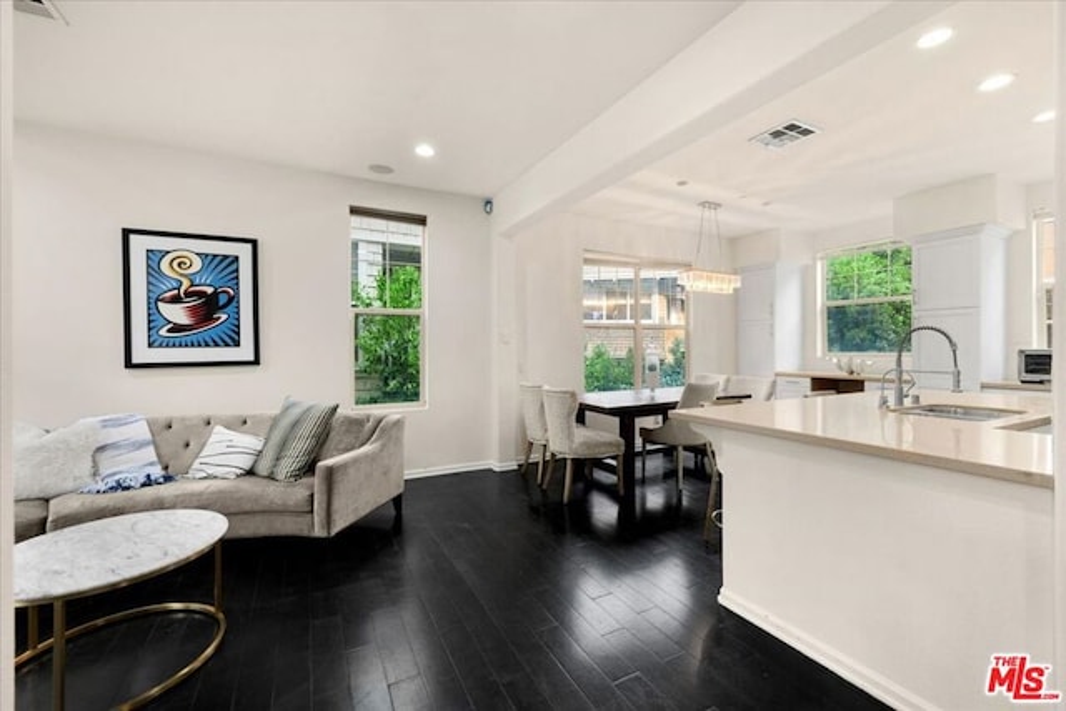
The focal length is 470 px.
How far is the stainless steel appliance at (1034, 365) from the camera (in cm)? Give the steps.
Opposite edges: (1034, 348), (1034, 383)
Actual span ≈ 29.5 cm
Span in pixels = 383 - 348 = 35 px
Distance from the camera = focal length * actual span / span in pixels = 470 * 29.5 / 35 = 396.1 cm
